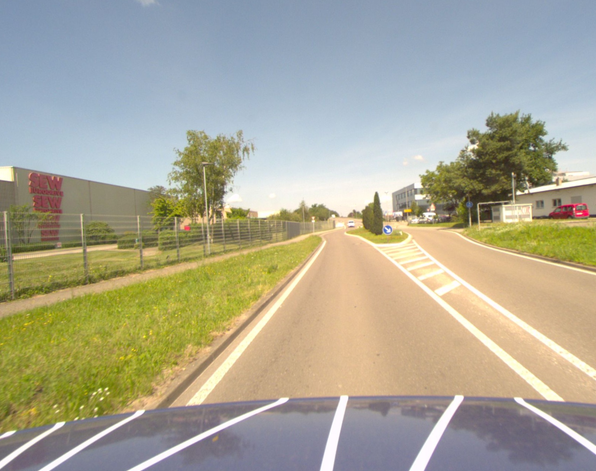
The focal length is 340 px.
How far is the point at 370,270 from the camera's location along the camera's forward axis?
36.9 feet

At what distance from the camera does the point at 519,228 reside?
16108 mm

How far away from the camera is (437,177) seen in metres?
53.0

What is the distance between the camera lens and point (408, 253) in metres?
15.1

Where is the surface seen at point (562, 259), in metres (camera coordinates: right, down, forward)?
(7.78, 0.72, 8.99)

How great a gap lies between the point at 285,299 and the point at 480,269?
240 inches

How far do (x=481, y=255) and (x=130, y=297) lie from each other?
1180 centimetres

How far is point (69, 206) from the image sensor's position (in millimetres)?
64208

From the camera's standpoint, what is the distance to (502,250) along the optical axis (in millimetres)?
13254

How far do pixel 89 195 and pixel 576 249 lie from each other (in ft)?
250

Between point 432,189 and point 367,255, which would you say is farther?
point 432,189

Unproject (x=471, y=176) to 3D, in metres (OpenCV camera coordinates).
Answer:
(17.53, -5.88, 31.84)

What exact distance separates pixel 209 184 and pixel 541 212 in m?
48.4

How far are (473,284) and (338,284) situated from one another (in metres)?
3.47

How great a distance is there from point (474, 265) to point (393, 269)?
2646mm

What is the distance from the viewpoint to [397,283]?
862cm

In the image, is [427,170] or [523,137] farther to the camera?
[427,170]

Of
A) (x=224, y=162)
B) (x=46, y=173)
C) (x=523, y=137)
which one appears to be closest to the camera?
(x=224, y=162)

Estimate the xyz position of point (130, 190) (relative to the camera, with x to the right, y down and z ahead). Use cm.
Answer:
(-3677, -1024, 8231)

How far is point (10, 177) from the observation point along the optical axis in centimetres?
5447

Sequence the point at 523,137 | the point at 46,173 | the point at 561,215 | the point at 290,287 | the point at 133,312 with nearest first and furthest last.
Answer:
the point at 133,312
the point at 290,287
the point at 523,137
the point at 561,215
the point at 46,173

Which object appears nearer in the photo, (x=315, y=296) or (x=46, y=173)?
(x=315, y=296)

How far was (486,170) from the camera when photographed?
3050 centimetres
